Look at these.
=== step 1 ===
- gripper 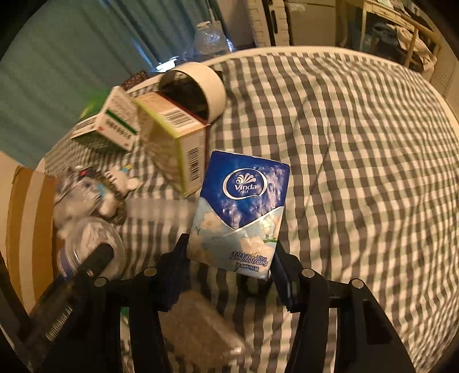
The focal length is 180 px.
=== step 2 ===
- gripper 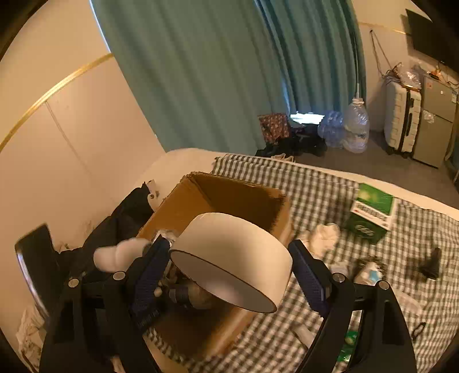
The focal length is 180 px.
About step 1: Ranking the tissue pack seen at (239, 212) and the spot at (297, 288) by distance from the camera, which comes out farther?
tissue pack seen at (239, 212)
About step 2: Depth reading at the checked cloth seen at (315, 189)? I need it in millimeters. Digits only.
365
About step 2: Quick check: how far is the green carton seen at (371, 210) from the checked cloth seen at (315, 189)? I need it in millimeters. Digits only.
146
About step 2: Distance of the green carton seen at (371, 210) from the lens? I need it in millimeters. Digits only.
235
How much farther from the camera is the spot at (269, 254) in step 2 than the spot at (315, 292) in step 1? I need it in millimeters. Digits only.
26
